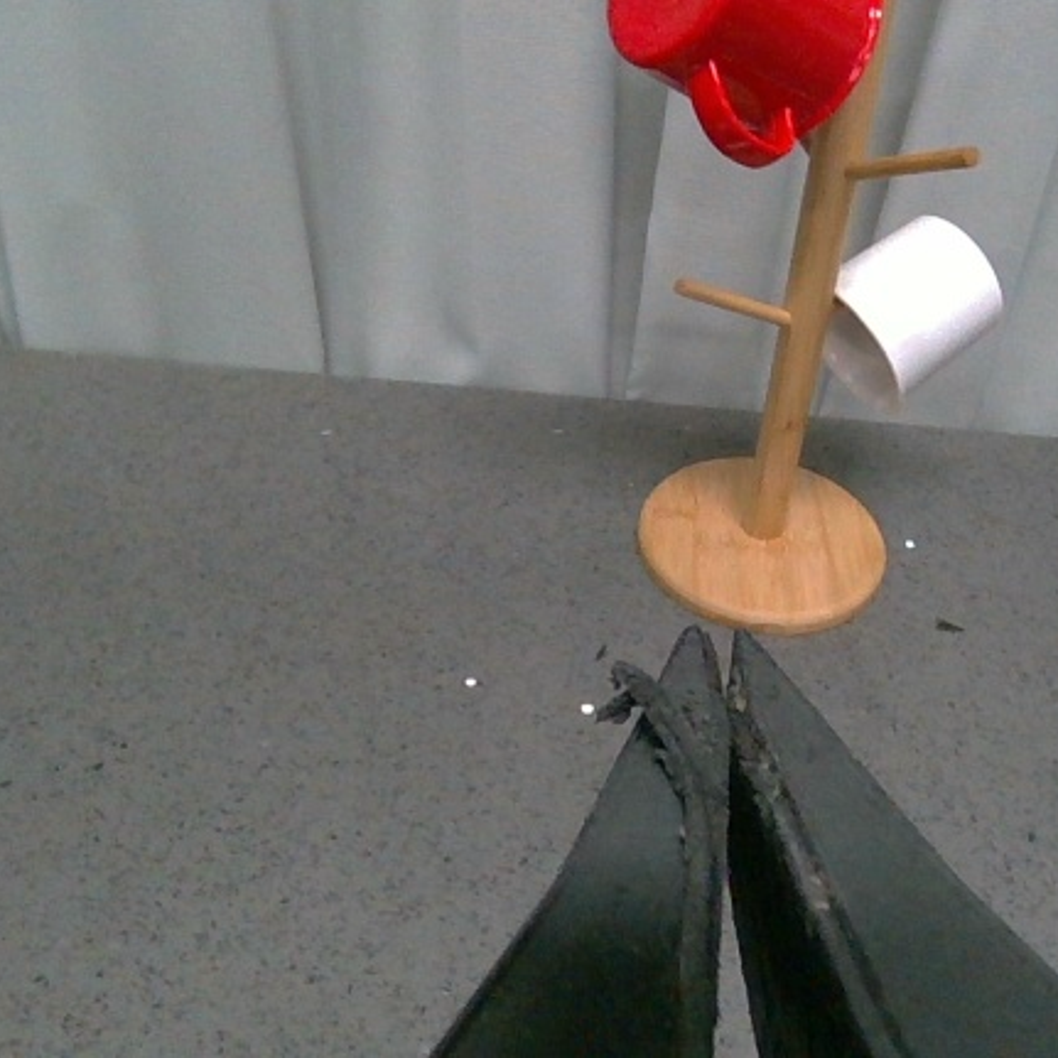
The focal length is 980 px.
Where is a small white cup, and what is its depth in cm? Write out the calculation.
Position in the image: (916, 295)
Opposite edges: (833, 368), (976, 244)
Apparent size = √((976 − 833)² + (368 − 244)²) = 189 px
Actual size ≈ 9.0 cm
Depth = focal length × actual size ÷ apparent size = 980 × 9.0 ÷ 189 = 46.7 cm
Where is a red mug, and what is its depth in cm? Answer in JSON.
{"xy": [737, 1], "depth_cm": 30.7}
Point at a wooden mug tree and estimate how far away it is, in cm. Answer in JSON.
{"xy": [757, 543], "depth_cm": 51.2}
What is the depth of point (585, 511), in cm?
54.3
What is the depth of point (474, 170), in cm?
55.8
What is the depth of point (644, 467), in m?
0.581
